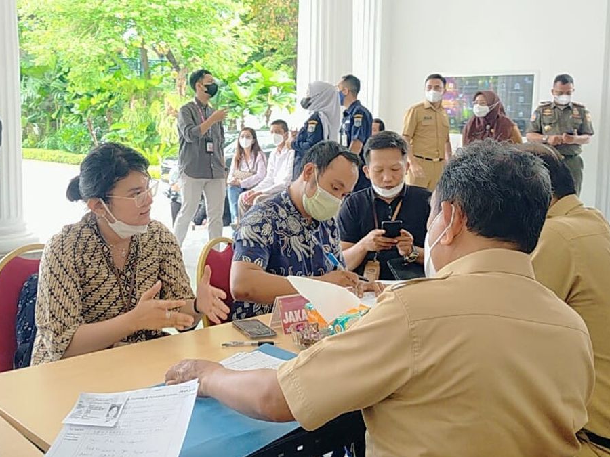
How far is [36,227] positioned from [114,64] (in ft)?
11.8

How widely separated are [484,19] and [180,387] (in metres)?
7.28

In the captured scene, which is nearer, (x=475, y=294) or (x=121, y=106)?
(x=475, y=294)

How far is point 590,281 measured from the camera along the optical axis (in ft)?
5.52

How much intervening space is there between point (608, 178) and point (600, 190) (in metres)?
0.16

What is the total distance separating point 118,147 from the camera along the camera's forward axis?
2157 mm

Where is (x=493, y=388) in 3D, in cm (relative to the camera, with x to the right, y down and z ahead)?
(30, 25, 109)

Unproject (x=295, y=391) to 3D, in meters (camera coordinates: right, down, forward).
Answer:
(-0.02, 0.27, 1.16)

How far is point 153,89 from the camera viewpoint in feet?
38.7

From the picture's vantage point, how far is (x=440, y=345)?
1.08m

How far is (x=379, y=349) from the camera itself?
1100 millimetres

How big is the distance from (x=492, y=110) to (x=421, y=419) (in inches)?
240

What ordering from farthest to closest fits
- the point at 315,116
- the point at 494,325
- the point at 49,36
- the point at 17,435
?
the point at 49,36
the point at 315,116
the point at 17,435
the point at 494,325

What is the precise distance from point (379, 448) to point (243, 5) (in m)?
12.0

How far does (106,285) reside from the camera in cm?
207

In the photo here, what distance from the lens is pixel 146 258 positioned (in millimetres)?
2172

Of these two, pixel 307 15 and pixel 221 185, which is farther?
pixel 307 15

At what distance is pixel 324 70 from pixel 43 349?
603 cm

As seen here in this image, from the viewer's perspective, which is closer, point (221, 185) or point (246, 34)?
point (221, 185)

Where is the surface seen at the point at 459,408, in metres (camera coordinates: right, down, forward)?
(0.25, 0.29, 1.10)

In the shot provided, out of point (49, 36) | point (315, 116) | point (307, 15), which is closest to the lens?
point (315, 116)

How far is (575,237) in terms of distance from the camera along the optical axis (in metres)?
1.71

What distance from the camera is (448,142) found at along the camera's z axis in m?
6.82
